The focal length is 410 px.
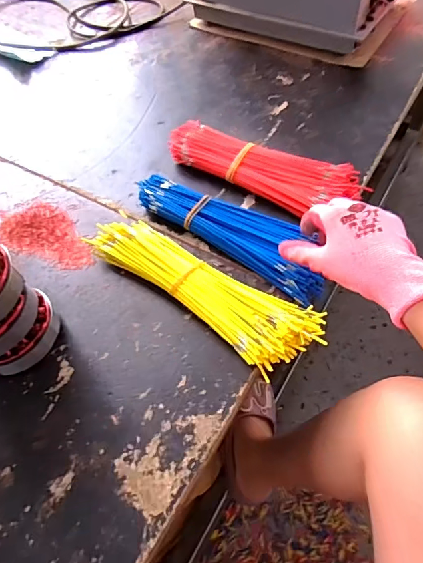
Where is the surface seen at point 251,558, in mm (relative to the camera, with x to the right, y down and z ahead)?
(76, 520, 784)

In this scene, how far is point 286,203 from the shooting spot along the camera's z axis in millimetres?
496

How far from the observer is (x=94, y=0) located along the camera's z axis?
2.851ft

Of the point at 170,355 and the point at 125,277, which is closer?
the point at 170,355

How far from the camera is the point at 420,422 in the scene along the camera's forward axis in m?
0.34

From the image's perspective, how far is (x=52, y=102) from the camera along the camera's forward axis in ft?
2.23

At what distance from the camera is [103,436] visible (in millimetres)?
381

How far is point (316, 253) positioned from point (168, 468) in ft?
0.76

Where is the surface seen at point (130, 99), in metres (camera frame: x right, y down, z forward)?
(-0.130, -0.293, 0.664)

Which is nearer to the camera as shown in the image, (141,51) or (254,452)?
(254,452)

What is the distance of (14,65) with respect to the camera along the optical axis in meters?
0.74

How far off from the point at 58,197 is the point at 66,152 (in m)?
0.09

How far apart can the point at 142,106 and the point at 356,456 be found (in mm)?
571

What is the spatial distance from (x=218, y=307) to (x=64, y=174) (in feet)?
1.03

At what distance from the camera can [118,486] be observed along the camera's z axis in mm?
356

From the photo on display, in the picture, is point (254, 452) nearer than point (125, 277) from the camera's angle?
No

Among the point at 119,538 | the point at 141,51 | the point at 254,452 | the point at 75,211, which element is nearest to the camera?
the point at 119,538

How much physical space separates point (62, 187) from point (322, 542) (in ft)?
2.57

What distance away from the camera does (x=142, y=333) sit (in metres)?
0.44

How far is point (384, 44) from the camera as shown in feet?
2.28

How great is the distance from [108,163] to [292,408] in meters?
0.66

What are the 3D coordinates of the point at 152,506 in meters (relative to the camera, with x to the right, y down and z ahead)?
(-0.047, 0.183, 0.343)

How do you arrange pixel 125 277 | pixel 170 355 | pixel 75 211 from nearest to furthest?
pixel 170 355 → pixel 125 277 → pixel 75 211
